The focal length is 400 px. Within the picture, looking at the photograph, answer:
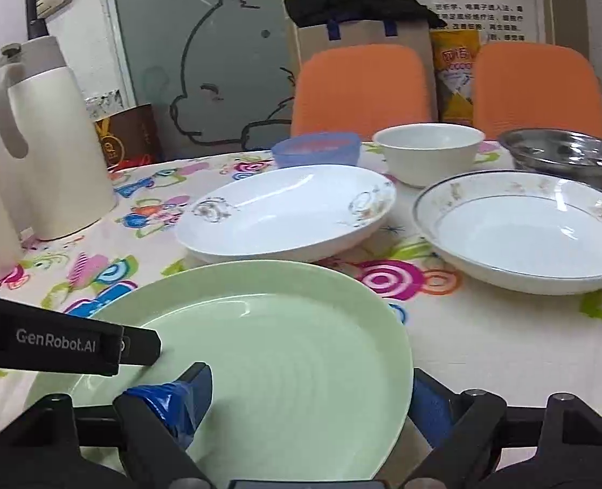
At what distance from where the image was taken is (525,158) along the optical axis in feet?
1.050

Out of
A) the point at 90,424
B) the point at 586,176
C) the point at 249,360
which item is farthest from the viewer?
the point at 586,176

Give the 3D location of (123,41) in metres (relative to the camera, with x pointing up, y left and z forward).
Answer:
(0.970, 0.839, 1.600)

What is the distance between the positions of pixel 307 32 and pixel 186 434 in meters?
1.310

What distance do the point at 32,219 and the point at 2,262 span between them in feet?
0.294

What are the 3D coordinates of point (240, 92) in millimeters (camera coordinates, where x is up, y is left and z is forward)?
(635, 254, 1585)

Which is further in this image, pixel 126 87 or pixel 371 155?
pixel 126 87

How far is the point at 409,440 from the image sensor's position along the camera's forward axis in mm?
134

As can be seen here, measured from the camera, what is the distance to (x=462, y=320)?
0.681ft

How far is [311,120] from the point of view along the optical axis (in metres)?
0.999

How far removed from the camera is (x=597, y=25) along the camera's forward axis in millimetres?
907

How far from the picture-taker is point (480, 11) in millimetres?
1117

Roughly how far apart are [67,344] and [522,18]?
1524 millimetres

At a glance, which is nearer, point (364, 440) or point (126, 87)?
point (364, 440)

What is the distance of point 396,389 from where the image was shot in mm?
124

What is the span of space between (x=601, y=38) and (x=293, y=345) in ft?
4.641

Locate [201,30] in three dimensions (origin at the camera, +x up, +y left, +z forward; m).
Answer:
(0.905, 0.420, 1.490)

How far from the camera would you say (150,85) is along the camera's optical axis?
167.5 cm

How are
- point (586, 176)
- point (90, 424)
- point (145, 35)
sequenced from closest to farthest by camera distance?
point (90, 424)
point (586, 176)
point (145, 35)

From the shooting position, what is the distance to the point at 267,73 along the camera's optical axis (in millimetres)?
1515

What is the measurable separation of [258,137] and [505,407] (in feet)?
5.477

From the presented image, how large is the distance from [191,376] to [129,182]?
574 millimetres

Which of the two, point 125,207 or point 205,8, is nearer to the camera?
point 125,207
